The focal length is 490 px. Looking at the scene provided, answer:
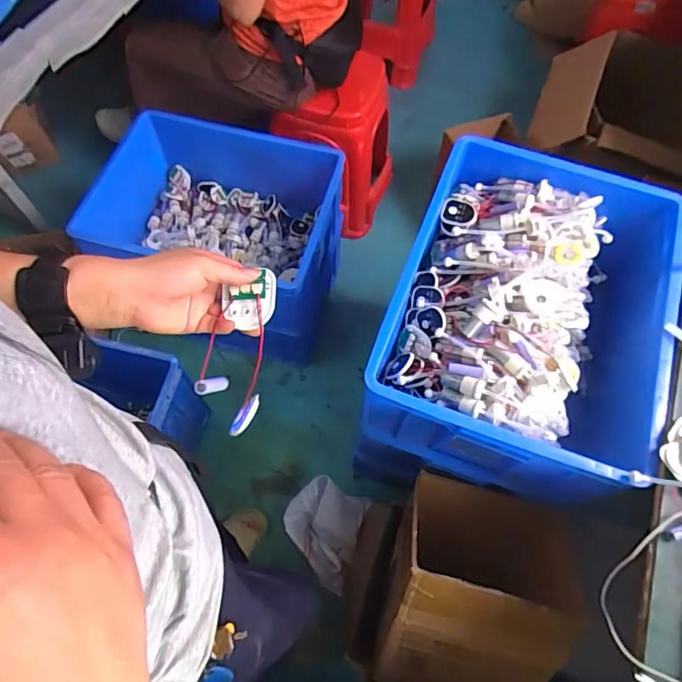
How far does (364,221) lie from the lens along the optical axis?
5.688 feet

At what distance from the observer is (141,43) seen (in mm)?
1421

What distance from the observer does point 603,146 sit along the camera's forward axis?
1.31 meters

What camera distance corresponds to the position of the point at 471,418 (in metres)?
0.69

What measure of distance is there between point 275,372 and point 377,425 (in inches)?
26.42

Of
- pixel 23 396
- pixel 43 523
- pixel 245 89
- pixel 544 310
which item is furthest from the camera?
pixel 245 89

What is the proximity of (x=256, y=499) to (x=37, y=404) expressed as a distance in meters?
1.19

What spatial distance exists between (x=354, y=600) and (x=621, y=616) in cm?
67.3

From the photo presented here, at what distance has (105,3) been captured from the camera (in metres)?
1.09

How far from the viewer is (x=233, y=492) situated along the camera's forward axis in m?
1.36

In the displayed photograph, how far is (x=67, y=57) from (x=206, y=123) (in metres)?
0.36

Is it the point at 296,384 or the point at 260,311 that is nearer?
the point at 260,311

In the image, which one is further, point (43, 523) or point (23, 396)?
point (23, 396)

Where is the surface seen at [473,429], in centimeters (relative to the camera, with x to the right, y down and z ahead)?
(18.6, 12.4, 69.4)

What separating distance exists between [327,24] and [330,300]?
2.510 ft

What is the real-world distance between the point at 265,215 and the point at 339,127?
0.33 metres

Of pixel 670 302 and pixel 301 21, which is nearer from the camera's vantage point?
pixel 670 302

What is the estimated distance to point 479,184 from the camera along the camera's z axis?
3.186ft

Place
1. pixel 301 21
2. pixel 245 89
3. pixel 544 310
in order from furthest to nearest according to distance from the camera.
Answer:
pixel 245 89
pixel 301 21
pixel 544 310

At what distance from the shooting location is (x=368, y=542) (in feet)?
4.07

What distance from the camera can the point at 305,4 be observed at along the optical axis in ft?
3.76

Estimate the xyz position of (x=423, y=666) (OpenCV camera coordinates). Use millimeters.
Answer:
(144, 567, 859)

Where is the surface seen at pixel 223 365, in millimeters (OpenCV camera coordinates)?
(-360, 76, 1508)
